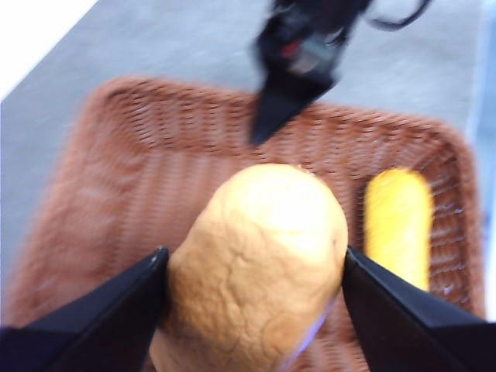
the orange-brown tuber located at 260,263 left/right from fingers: right 0.2 cm
